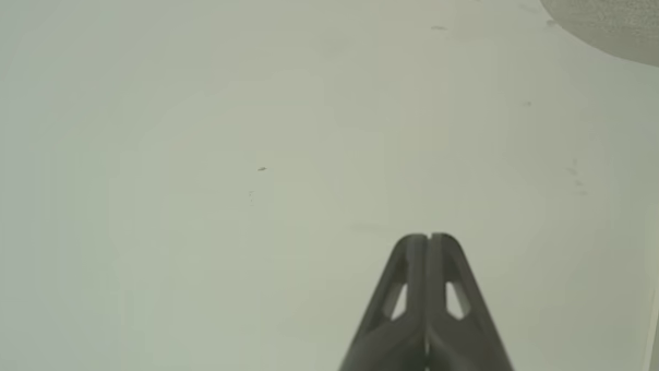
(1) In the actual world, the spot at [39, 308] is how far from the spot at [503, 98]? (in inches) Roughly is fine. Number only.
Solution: 25
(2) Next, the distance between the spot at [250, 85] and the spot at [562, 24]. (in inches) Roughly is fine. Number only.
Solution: 13
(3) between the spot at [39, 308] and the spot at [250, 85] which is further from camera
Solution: spot at [39, 308]
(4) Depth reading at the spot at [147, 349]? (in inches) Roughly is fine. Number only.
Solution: 30
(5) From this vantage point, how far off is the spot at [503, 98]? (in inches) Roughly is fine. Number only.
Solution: 24
